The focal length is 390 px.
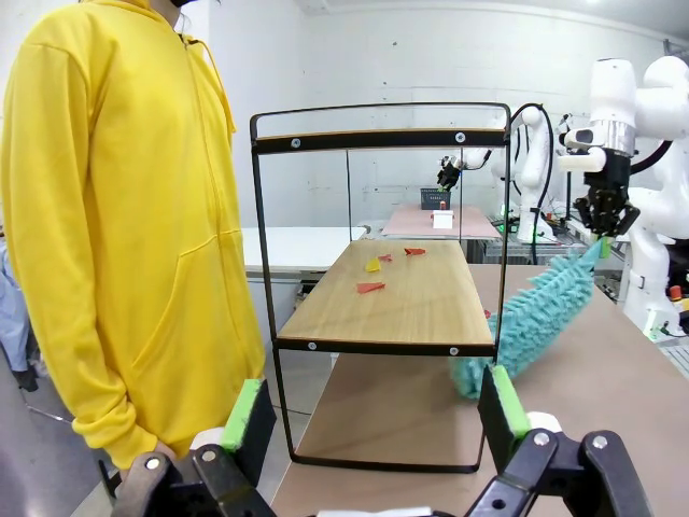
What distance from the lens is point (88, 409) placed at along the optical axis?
0.346 m

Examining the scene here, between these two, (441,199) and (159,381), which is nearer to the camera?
(159,381)

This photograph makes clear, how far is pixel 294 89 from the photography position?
3.030 m

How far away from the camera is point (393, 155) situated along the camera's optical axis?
3.475m

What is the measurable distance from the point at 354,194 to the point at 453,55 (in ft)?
5.299

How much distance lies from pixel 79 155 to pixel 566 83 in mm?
3870

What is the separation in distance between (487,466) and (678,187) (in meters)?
0.806

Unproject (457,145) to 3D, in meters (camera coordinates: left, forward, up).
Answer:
(-0.085, 0.279, 0.090)

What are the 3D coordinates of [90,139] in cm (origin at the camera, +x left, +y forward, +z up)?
(27.8, 34.7, 13.7)

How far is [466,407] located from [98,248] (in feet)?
1.628

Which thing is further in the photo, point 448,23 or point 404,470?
point 448,23

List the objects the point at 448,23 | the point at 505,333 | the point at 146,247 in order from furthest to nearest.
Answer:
the point at 448,23 → the point at 505,333 → the point at 146,247

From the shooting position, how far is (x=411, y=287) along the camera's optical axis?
1.539 ft

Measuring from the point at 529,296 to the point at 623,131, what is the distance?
325 millimetres

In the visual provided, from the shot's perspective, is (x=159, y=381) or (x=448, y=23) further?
(x=448, y=23)

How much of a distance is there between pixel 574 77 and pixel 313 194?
279.3cm

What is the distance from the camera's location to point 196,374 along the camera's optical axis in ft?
1.628

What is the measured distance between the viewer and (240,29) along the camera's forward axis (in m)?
2.026

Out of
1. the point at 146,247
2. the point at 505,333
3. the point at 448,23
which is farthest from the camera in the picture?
the point at 448,23

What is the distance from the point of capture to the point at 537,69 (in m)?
2.984

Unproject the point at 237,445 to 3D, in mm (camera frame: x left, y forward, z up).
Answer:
(32, 103, -53)

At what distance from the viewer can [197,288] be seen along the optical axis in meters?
0.498

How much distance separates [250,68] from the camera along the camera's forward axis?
2.214 meters
